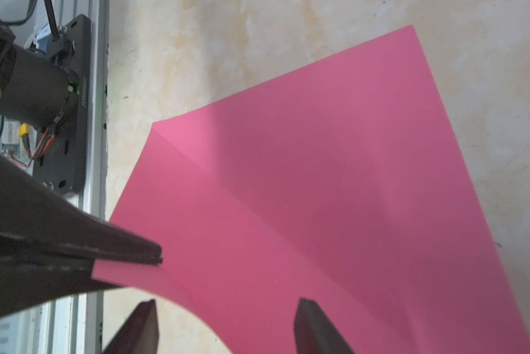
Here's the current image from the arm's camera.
> How far left/right must the TCP travel to sit in line with the paper seen at (300, 190), in inches? Leave out the unit. Count right as positive.
1.6
> Along the approach axis only, how far from the fingertips to the paper seen at (300, 190), in inches? Leave out the unit.
3.0
